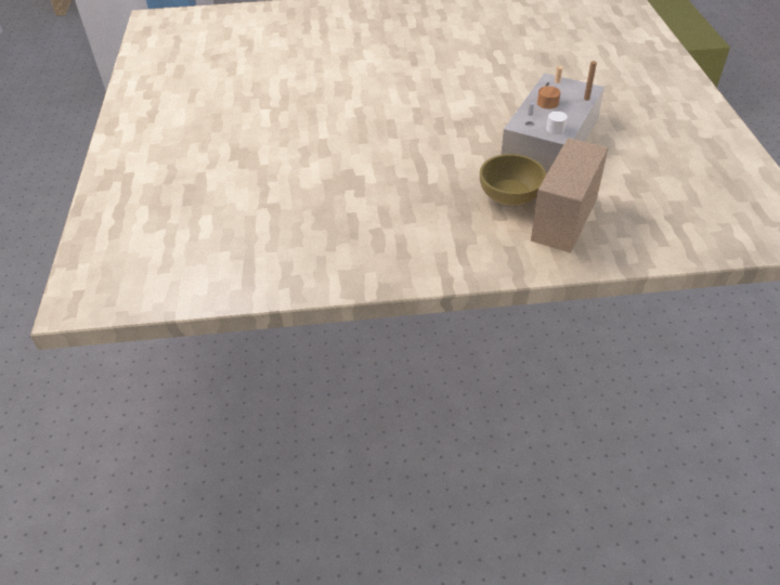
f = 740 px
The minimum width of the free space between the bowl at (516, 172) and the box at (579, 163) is 0.012 m.
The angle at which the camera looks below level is 46°.
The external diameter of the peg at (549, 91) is 0.033 m.
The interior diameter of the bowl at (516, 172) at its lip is 0.084 m.
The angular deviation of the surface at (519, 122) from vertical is 89°.
